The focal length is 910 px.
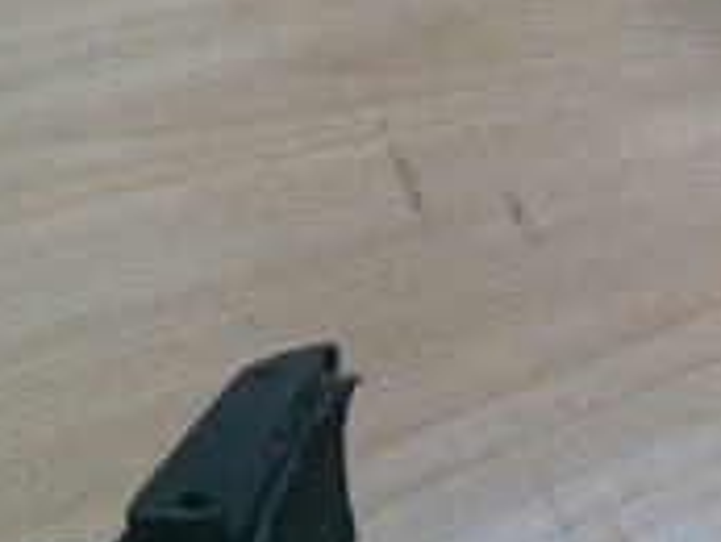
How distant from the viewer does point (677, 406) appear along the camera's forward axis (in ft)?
0.563

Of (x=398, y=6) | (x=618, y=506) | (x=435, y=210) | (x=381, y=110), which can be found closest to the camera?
(x=618, y=506)

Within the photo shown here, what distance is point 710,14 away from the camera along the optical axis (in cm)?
23.8

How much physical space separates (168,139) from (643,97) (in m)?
0.117

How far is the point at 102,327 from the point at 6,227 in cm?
3.8

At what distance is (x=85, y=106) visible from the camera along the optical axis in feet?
0.788

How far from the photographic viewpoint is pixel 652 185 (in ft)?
0.675

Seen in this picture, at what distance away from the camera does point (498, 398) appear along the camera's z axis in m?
0.178

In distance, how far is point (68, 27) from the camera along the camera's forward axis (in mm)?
258

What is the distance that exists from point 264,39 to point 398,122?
0.155 ft

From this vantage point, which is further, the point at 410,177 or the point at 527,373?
the point at 410,177

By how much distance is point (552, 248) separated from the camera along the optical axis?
19.8cm

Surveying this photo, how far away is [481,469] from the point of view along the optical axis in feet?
0.556

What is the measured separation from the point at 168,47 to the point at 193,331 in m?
0.089

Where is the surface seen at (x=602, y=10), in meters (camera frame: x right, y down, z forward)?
(0.065, -0.070, 0.243)

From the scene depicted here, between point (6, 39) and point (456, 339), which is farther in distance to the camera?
point (6, 39)

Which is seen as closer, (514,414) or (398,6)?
(514,414)

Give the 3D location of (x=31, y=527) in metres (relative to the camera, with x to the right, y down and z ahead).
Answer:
(-0.060, 0.048, 0.174)

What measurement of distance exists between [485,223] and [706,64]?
0.253 feet

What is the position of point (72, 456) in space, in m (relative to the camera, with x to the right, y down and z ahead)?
(-0.055, 0.036, 0.183)

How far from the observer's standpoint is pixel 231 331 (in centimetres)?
19.5

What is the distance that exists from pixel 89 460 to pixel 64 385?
0.062ft

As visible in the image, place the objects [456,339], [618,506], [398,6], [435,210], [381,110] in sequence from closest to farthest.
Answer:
1. [618,506]
2. [456,339]
3. [435,210]
4. [381,110]
5. [398,6]
